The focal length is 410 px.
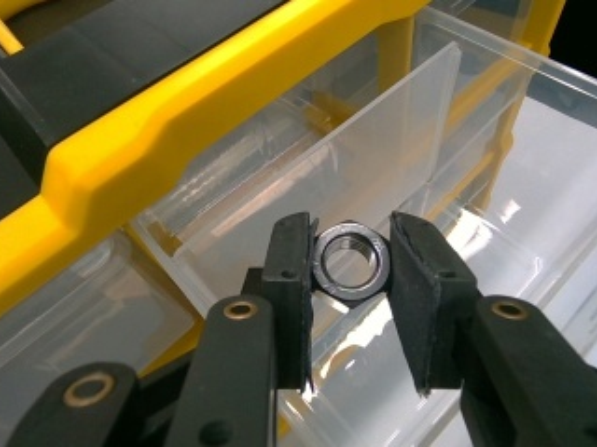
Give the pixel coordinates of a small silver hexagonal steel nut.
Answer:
(351, 257)

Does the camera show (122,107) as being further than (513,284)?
No

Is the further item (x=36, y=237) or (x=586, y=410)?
(x=36, y=237)

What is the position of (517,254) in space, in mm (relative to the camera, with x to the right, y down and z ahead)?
(216, 30, 391)

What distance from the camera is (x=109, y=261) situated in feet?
0.357

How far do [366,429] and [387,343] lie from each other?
73mm

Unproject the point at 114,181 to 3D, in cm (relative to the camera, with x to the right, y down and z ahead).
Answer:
(-4.0, -0.9, 8.9)

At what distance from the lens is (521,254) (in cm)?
39.0

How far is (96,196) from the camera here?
8.8 centimetres

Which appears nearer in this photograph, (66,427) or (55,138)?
(66,427)

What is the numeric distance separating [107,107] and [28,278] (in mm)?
43

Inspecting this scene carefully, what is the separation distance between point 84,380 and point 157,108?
0.062 metres

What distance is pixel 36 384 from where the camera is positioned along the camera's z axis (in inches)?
4.80

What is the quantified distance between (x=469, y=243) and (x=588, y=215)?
4.97 inches

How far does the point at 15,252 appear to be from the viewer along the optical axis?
0.288ft

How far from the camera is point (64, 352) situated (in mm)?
123

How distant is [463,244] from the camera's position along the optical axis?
39.8cm

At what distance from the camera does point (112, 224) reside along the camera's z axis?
0.095 m
